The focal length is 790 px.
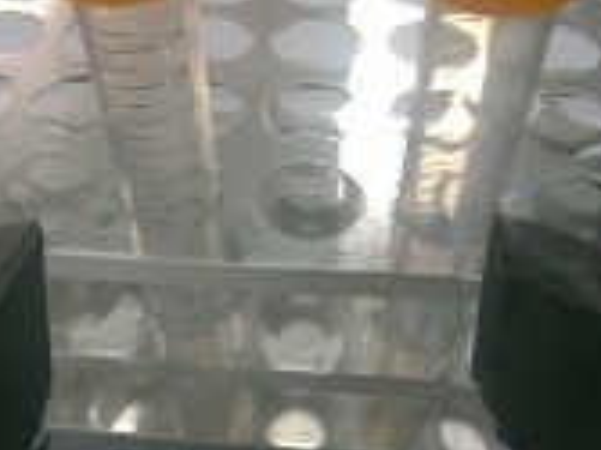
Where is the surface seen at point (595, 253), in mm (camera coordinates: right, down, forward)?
(34, 4, 96)

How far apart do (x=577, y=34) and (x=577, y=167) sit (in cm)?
4.4

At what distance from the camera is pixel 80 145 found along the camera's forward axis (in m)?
0.145

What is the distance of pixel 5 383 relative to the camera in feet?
0.261

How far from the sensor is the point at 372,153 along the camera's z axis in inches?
5.74

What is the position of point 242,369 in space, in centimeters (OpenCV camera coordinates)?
(-1.1, 2.8, 14.9)

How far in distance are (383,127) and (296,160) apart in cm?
1.9

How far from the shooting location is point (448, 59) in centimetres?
10.7

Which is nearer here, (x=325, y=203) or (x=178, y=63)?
(x=178, y=63)

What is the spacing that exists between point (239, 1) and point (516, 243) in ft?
0.347

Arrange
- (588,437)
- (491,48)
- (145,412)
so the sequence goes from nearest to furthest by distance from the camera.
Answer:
1. (588,437)
2. (491,48)
3. (145,412)

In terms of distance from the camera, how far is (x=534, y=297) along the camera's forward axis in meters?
0.093

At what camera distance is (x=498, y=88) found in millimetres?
109

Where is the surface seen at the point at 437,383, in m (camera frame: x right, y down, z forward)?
(0.025, 0.030, 0.150)

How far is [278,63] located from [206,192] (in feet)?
0.150

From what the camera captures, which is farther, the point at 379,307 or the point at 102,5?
the point at 379,307

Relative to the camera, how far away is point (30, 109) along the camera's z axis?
0.499 feet

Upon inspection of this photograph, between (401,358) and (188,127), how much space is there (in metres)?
0.060

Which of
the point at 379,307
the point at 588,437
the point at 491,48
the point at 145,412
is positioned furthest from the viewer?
the point at 145,412

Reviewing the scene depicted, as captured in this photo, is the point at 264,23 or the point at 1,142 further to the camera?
the point at 264,23

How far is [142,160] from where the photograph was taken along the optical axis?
0.120m

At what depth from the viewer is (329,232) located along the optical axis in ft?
0.438
